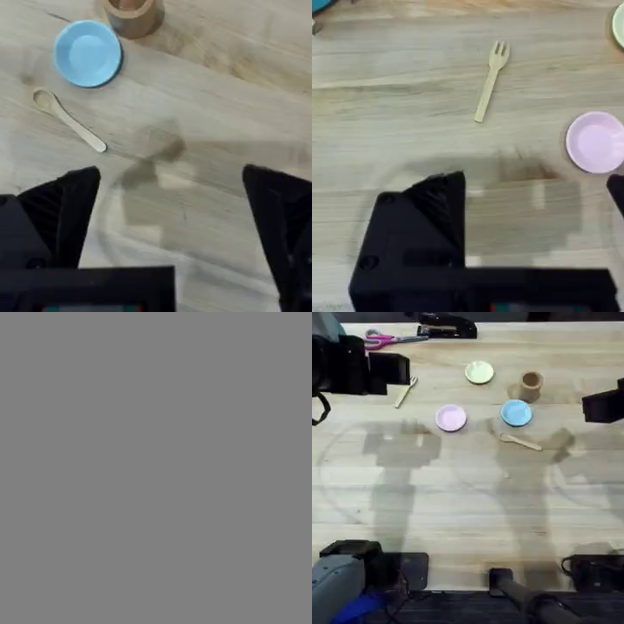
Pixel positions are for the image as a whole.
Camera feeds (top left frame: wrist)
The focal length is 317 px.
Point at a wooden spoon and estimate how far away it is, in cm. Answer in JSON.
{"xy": [70, 119], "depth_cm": 38.2}
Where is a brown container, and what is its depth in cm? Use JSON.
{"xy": [134, 13], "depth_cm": 32.9}
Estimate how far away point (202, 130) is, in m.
0.39
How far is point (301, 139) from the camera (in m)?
0.39
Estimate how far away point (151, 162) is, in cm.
38.6
